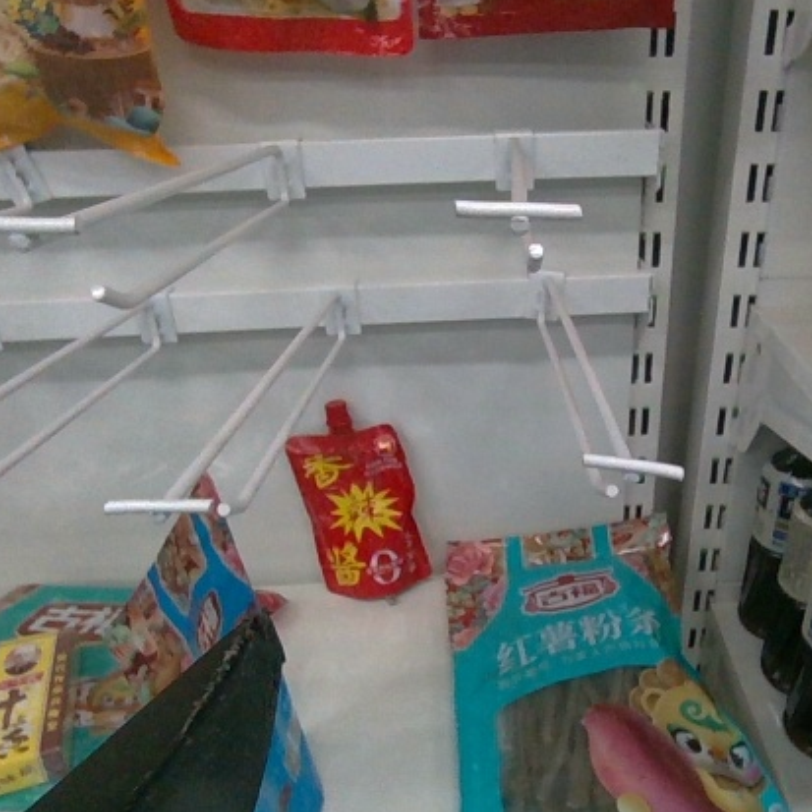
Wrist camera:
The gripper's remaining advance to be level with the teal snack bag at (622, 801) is 0.223 meters.
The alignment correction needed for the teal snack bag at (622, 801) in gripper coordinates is 0.049 meters to the right and 0.328 meters down.
